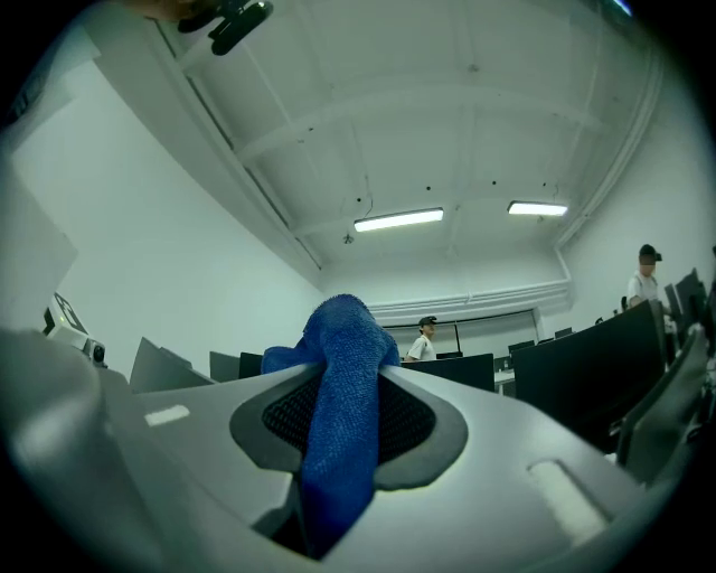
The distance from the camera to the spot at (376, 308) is two hundred ninety-two centimetres.
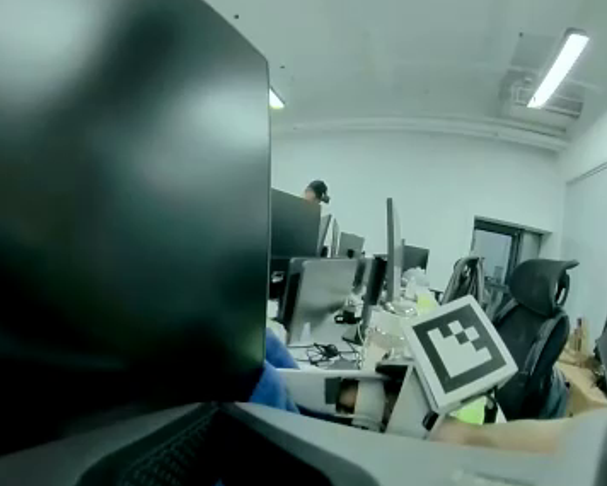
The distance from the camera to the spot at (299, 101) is four hundred centimetres.
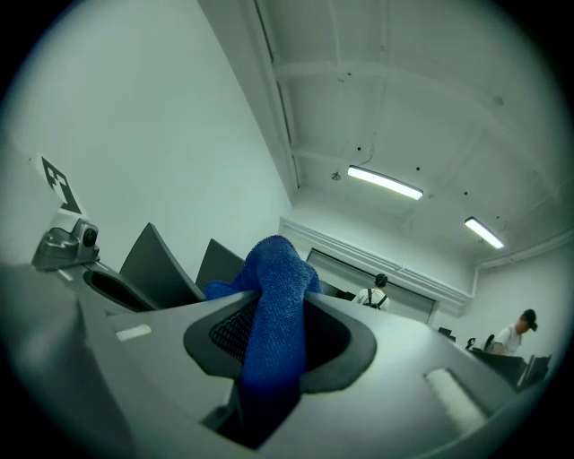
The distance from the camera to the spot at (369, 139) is one hundred seventy-eight centimetres.
